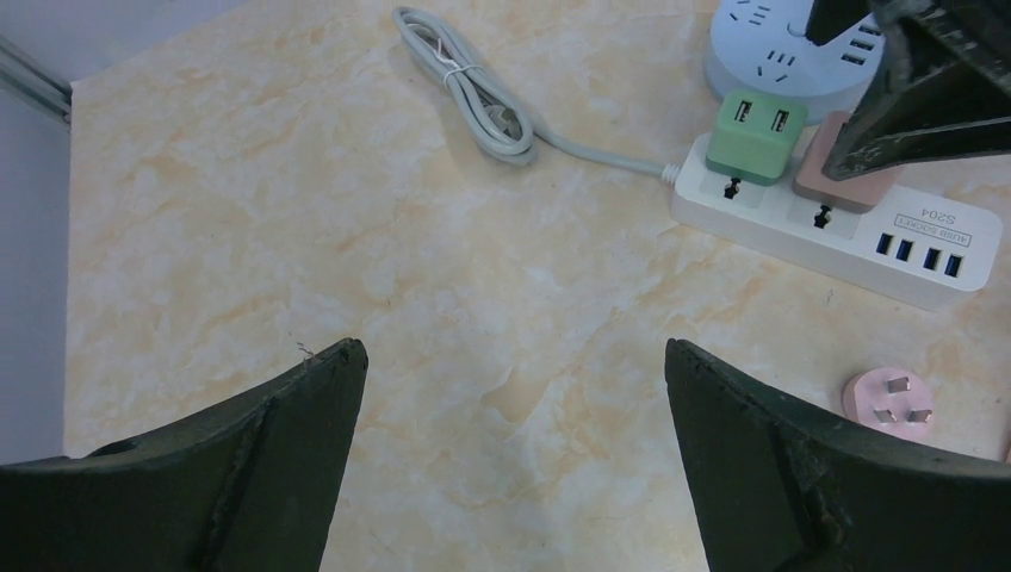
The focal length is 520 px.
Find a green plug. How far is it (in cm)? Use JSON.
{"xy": [760, 119], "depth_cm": 25.3}
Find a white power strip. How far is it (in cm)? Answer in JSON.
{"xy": [915, 249], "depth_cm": 26.0}
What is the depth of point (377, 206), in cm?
38.0
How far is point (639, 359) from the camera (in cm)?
30.1
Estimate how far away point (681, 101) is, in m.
0.355
